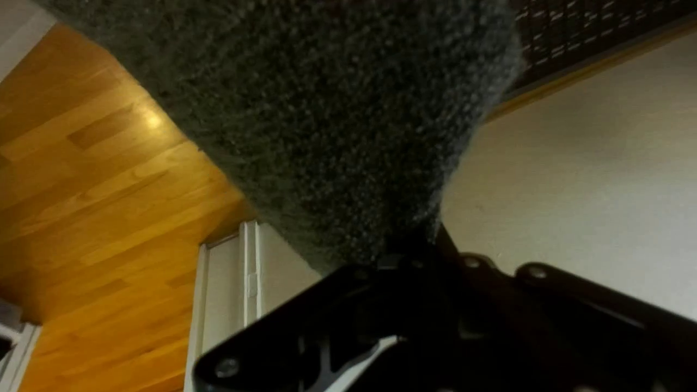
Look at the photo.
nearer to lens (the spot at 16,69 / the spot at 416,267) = the spot at 416,267
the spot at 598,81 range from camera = 4.2 feet
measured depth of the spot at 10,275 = 4.9 feet
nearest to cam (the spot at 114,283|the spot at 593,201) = the spot at 593,201
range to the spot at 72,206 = 4.3 feet
